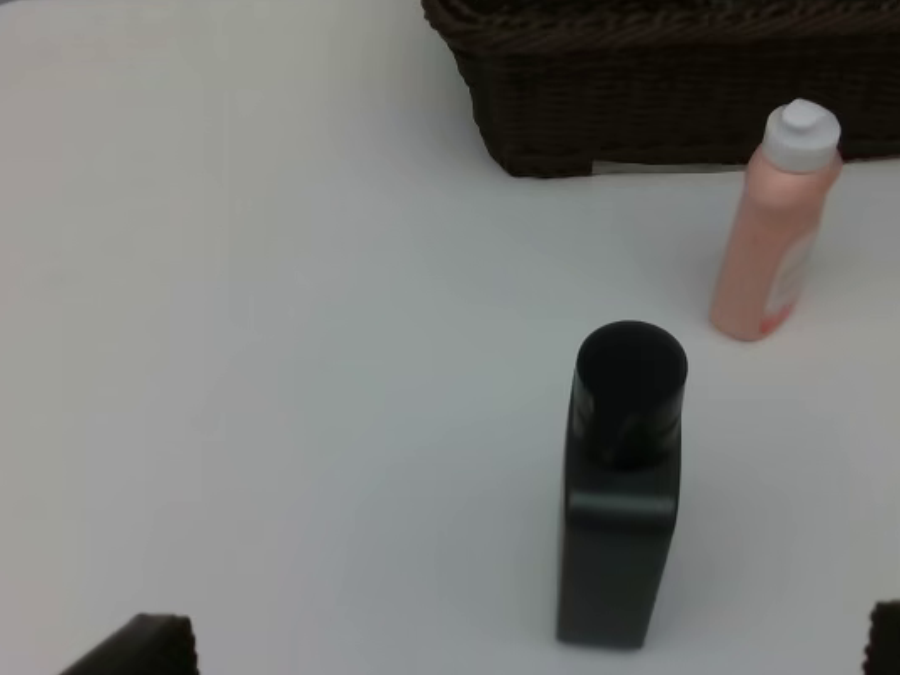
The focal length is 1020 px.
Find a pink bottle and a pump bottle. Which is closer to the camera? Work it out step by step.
Pink bottle: at (778, 224), depth ≈ 40.2 cm
Pump bottle: at (621, 487), depth ≈ 29.4 cm
Comparison: 29.4 < 40.2
Closer: pump bottle
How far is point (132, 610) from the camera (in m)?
0.386
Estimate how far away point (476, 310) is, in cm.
48.2
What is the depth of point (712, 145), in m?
0.518
